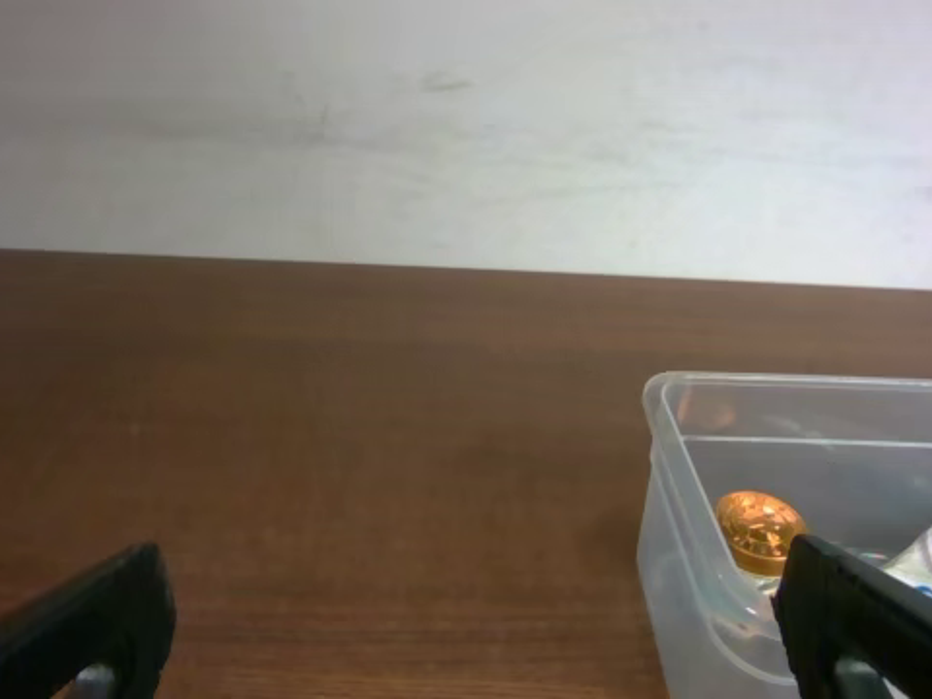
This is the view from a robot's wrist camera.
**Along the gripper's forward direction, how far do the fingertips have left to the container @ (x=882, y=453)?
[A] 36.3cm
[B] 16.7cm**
[B] 16.7cm

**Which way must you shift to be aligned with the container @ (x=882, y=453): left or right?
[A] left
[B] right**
[B] right

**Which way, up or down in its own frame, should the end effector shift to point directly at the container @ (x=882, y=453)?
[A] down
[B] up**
[A] down

